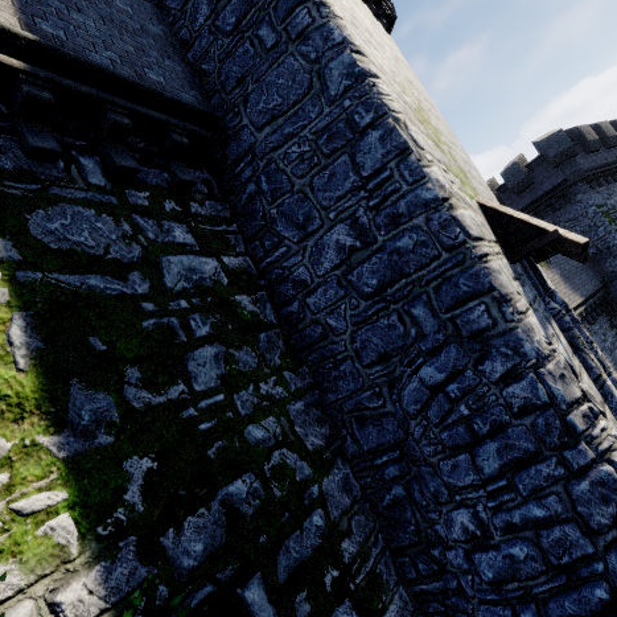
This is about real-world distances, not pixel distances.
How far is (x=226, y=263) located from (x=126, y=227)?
61.5 inches

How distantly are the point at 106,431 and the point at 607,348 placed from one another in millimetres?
24676

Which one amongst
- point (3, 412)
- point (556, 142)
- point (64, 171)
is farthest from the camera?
point (556, 142)

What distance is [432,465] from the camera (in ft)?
17.8

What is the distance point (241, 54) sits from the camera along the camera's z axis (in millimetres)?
6618

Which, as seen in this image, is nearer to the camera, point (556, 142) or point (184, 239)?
point (184, 239)

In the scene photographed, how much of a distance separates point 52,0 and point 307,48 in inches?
133

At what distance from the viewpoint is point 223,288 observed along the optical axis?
5855 millimetres

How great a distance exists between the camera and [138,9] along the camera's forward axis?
21.9 ft

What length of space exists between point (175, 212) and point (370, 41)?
509 centimetres

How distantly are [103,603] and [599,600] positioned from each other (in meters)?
4.48

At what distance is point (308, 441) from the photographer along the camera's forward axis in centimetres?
573

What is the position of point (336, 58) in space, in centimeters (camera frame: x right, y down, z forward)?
(39, -358, 580)

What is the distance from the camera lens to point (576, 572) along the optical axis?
4.46 metres

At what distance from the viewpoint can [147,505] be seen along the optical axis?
3.75 metres

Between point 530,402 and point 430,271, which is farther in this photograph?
point 430,271

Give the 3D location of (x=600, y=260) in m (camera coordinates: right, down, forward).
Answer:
(17.38, -2.94, 25.33)

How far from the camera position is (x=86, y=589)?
10.4 feet

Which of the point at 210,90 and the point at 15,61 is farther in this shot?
the point at 210,90

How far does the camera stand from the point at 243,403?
5156 mm

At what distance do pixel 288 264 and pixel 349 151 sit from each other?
1895mm

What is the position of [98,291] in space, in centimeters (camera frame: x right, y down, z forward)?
(-216, -19, 431)

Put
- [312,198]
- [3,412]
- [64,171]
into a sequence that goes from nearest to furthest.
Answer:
[3,412]
[64,171]
[312,198]
